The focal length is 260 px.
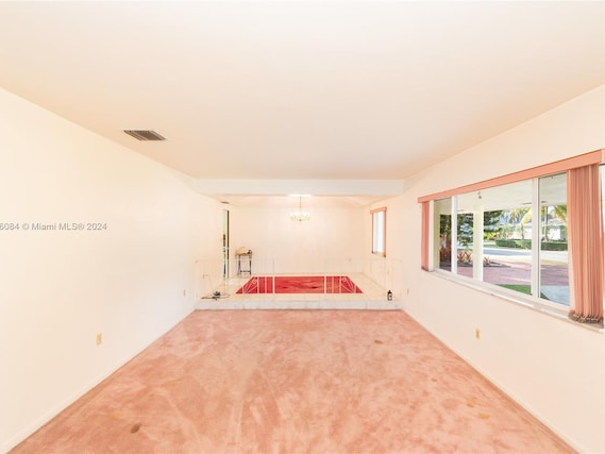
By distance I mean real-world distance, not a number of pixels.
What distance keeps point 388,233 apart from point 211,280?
4.40 m

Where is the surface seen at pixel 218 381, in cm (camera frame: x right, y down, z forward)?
(-88, 163, 279)

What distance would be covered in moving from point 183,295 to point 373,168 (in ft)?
13.2

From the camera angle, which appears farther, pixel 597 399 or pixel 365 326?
pixel 365 326

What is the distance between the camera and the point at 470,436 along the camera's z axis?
1982 mm

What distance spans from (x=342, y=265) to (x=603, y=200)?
289 inches

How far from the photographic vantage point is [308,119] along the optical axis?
228 cm

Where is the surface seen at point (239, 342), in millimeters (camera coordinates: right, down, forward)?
(-884, 1647, 3732)

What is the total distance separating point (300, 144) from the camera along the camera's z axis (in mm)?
2978

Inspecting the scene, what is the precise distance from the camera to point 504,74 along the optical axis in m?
1.56

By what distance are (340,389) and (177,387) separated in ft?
5.43

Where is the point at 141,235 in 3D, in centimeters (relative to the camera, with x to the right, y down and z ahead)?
(-214, 11, 355)

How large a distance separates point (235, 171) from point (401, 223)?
3488mm

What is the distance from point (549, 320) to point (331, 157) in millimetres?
2812

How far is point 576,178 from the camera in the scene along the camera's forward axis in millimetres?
1897

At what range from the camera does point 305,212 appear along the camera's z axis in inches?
328

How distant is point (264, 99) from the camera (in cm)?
192

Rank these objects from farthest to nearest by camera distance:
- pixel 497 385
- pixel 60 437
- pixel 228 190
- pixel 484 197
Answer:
1. pixel 228 190
2. pixel 484 197
3. pixel 497 385
4. pixel 60 437

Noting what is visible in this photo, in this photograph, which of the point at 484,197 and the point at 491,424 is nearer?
the point at 491,424

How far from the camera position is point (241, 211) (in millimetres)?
8908

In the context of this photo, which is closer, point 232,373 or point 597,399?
point 597,399

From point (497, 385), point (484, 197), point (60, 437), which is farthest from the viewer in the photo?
point (484, 197)

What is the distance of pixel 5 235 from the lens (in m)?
1.96
